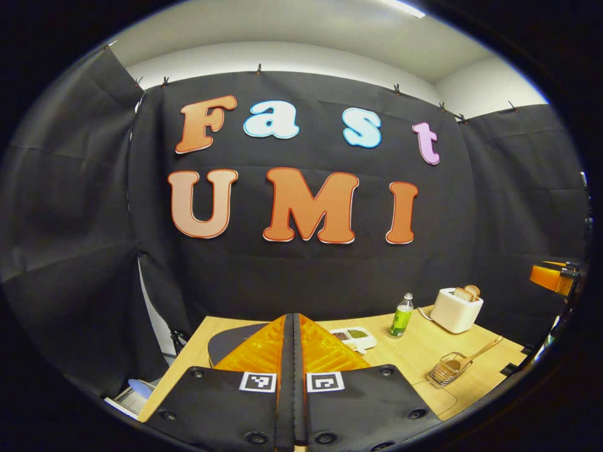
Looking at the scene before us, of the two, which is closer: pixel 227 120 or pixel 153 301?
pixel 227 120

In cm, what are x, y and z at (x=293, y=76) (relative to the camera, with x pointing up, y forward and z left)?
(71.6, 62.5, 1.8)

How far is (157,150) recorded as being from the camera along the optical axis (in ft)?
1.99

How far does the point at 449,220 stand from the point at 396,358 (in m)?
0.72

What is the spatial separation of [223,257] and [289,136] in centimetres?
53.9

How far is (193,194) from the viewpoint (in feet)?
2.04

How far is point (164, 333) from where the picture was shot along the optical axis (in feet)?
2.32

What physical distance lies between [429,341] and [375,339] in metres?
0.19

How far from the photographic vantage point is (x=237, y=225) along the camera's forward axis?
0.65m

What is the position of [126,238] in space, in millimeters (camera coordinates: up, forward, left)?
(-56, 615, 742)

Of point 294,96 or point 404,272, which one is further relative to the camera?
point 404,272

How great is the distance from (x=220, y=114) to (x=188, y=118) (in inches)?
5.31

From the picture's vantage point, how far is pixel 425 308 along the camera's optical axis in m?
0.71

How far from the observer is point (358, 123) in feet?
2.20

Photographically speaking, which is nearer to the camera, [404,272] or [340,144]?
[340,144]

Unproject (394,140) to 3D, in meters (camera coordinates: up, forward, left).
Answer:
(0.400, 0.698, -0.388)

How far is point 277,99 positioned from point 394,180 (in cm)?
57.6

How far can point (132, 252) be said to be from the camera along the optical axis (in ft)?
2.10

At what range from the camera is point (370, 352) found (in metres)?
0.44

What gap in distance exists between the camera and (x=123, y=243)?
0.59 metres

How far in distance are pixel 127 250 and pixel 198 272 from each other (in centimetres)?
36.2
